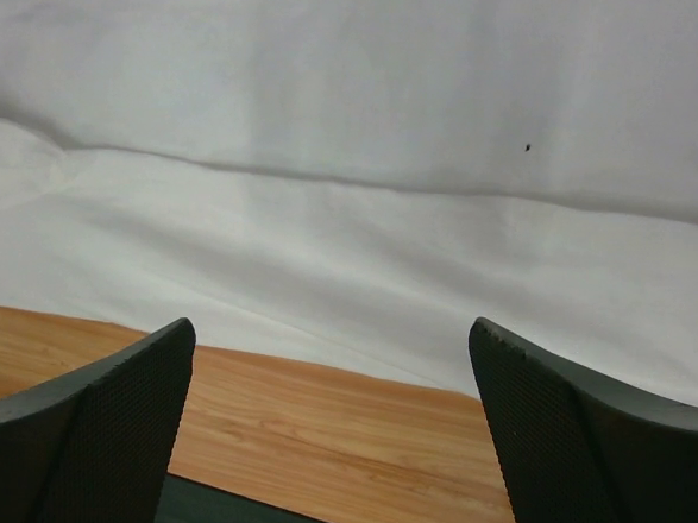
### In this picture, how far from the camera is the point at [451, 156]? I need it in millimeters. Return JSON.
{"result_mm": 234}

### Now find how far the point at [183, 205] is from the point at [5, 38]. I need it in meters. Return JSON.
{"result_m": 0.158}

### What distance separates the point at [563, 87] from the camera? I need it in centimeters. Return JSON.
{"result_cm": 21.2}

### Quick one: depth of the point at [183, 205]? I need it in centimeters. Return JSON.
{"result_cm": 28.2}

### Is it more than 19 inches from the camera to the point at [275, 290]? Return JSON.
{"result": false}

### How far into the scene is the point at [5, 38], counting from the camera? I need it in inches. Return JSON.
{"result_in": 11.2}

